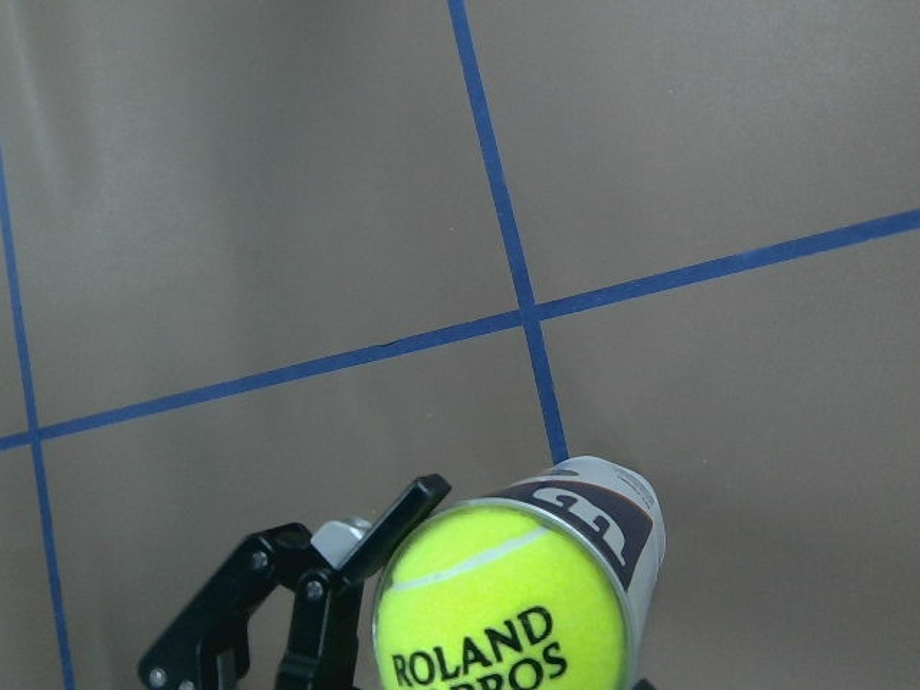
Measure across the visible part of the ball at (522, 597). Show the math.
Physical span ≈ 6.0 cm
Endpoints: (377, 597), (617, 597)
Span in the image = 617 − 377 = 240 px
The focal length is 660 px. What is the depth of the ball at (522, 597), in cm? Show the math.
Distance = focal length × physical span / span in the image = 660 × 6.0 / 240 = 16.5 cm
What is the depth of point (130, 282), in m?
0.491
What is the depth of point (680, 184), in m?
0.376
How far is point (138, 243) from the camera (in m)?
0.490
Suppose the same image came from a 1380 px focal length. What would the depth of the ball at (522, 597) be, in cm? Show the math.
Distance = focal length × physical span / span in the image = 1380 × 6.0 / 240 = 34.5 cm
